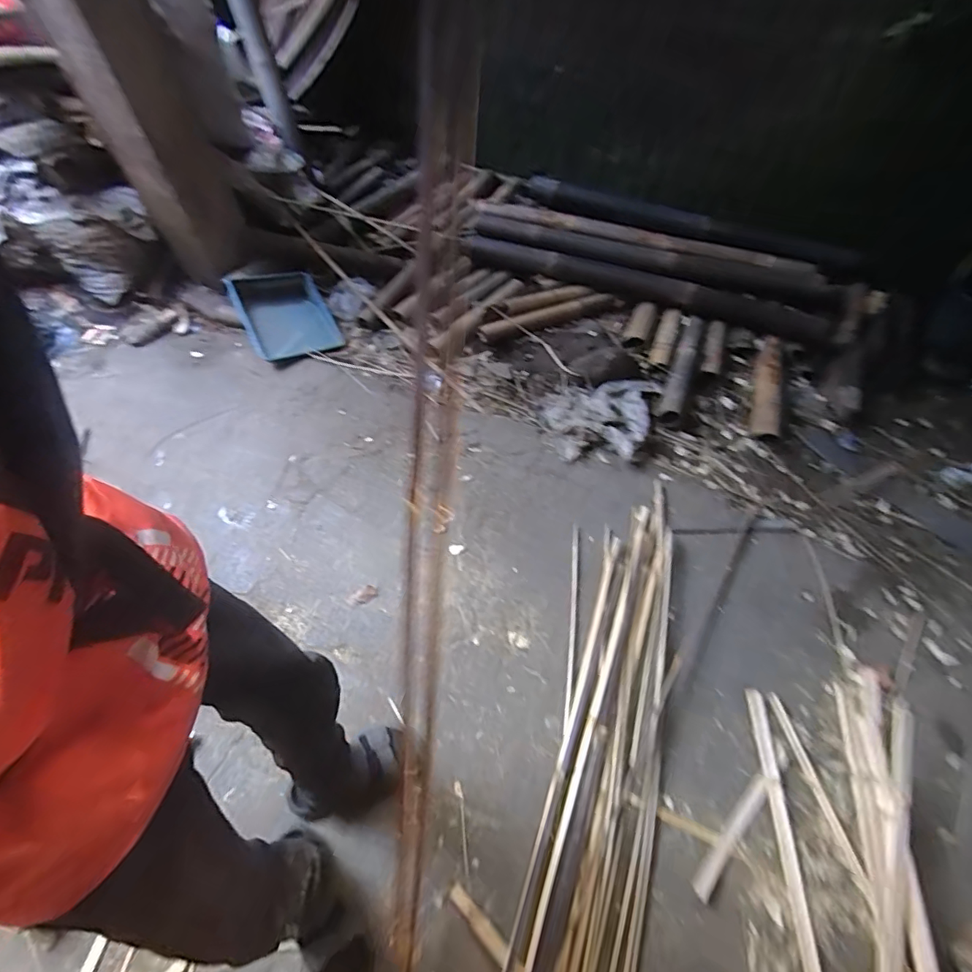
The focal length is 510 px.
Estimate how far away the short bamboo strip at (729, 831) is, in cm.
88.3
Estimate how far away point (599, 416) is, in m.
1.435
